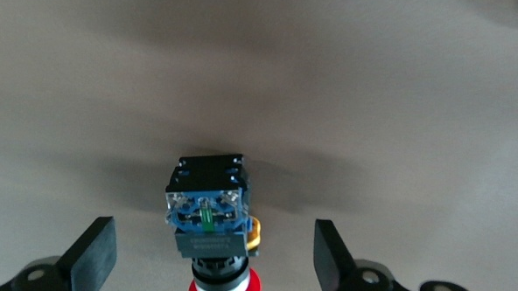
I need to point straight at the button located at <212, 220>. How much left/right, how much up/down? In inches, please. 0.1 inches to the left; 0.4 inches up
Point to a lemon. lemon not visible
